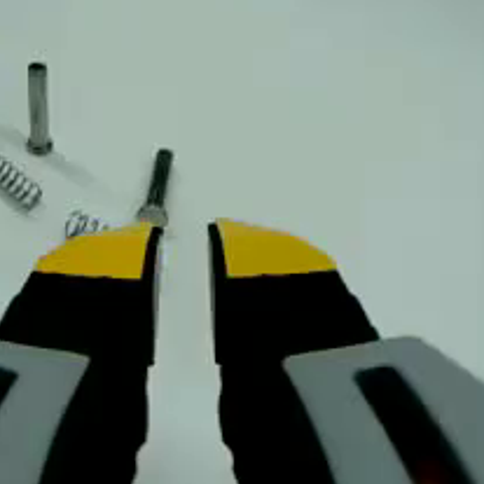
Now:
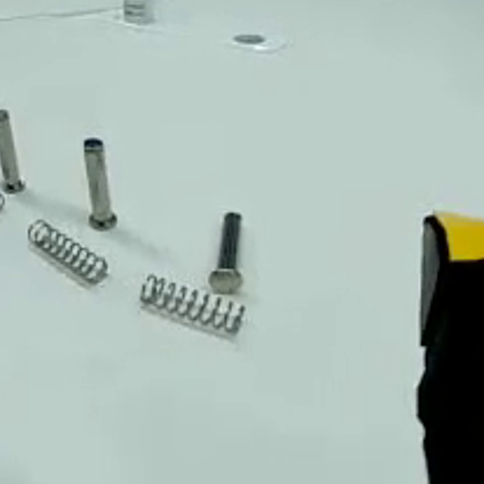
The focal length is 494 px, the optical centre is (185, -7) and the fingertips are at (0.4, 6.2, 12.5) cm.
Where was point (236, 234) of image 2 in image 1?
[166, 172]
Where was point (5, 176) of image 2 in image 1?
out of view
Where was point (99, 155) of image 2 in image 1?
[42, 80]
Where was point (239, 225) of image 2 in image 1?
[170, 163]
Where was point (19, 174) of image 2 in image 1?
out of view
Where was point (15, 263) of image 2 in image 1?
out of view
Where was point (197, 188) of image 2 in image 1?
[136, 116]
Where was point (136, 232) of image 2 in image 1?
[71, 160]
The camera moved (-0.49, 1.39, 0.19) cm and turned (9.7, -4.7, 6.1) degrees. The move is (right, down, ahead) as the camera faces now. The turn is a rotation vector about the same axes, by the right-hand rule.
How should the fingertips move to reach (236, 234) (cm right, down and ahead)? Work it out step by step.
Same point in image 1: (166, 172)
Lens distortion: too large to triangulate
Depth ≈ 24.8 cm
Right of the camera ≈ 2.8 cm
Down from the camera ≈ 13.3 cm
From the fingertips = (right, down, depth) - fingertips = (2.8, 13.3, 24.8) - (0.4, 6.2, 12.5) = (2.4, 7.1, 12.3) cm
Is that point where the fingertips would close? no
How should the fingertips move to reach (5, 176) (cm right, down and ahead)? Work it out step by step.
Same point in image 1: out of view, so can't triangulate
Depth ≈ 30.4 cm
Right of the camera ≈ -12.2 cm
Down from the camera ≈ 12.5 cm
From the fingertips = (right, down, depth) - fingertips = (-12.2, 12.5, 30.4) - (0.4, 6.2, 12.5) = (-12.6, 6.3, 17.9) cm
Is that point where the fingertips would close? no
